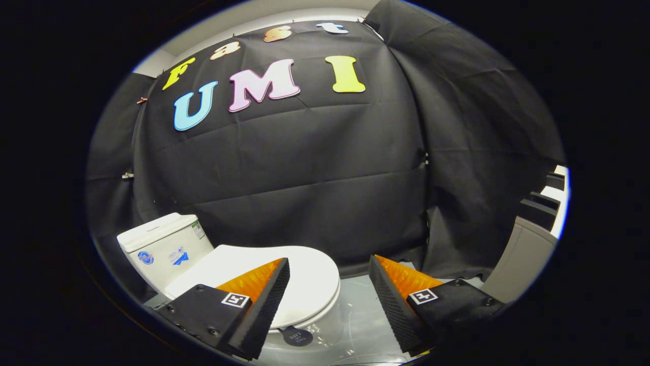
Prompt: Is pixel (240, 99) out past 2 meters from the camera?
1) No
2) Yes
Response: 1) No

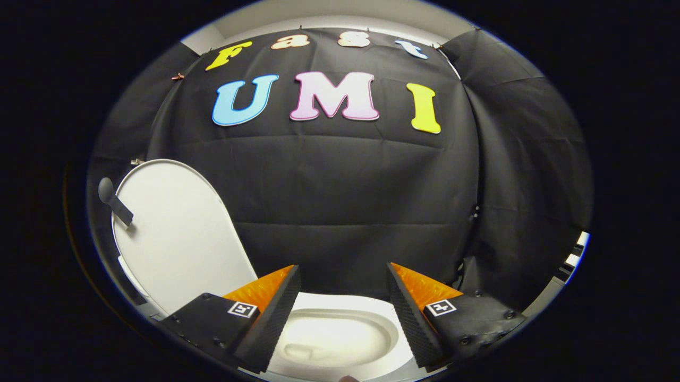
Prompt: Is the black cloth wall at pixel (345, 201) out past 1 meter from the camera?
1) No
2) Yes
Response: 1) No

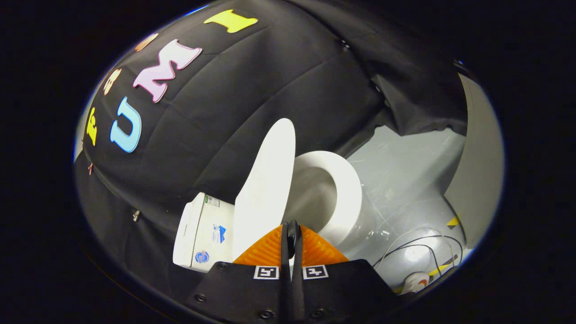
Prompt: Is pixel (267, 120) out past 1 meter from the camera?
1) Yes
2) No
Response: 2) No

